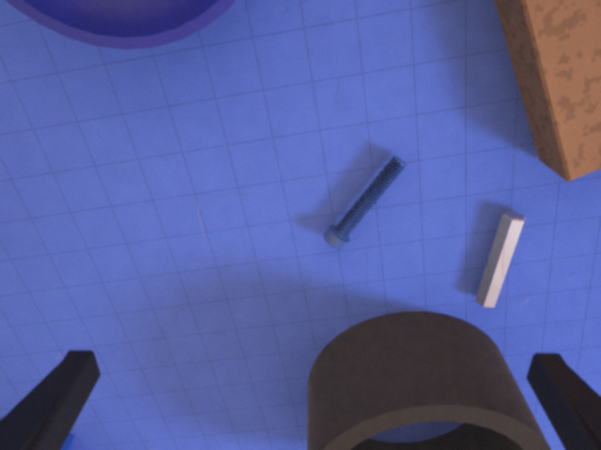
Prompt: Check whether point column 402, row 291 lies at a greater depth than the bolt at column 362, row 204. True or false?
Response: true

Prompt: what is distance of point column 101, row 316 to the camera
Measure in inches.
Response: approximately 7.7 inches

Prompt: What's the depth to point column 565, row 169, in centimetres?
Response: approximately 13.7 centimetres

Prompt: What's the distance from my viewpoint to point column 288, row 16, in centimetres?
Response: approximately 13.8 centimetres

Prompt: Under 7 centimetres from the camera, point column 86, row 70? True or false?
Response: false

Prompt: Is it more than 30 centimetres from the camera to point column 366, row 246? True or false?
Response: false

